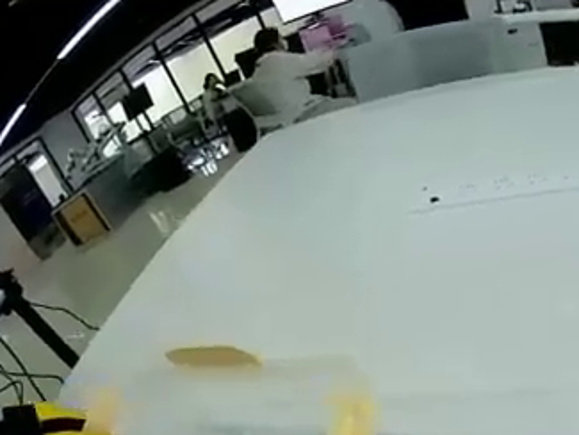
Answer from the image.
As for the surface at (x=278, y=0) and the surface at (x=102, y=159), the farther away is the surface at (x=102, y=159).
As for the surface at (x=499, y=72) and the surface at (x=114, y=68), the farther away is the surface at (x=114, y=68).
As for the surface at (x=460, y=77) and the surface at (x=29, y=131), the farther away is the surface at (x=29, y=131).
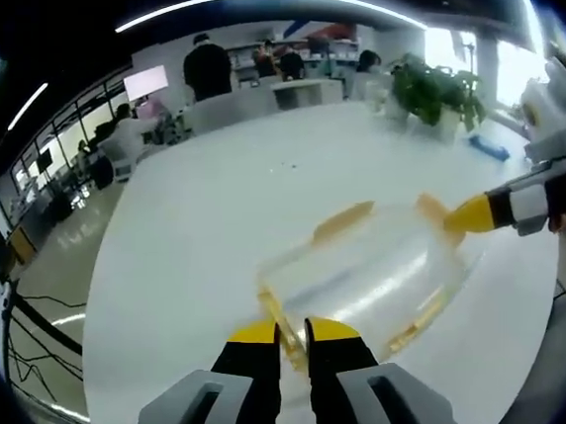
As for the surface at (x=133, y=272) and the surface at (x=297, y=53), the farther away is the surface at (x=297, y=53).
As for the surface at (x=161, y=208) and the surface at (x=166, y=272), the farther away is the surface at (x=161, y=208).
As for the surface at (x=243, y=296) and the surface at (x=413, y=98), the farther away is the surface at (x=413, y=98).
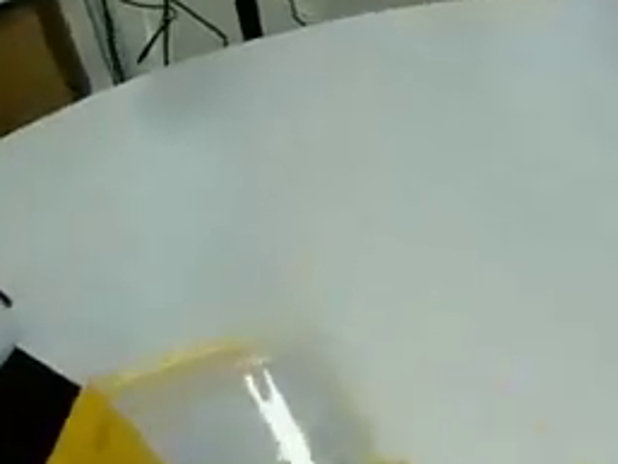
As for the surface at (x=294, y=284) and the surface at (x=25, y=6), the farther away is the surface at (x=25, y=6).
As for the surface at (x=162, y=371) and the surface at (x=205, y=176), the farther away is the surface at (x=205, y=176).
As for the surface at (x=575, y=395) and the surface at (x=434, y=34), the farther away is the surface at (x=434, y=34).
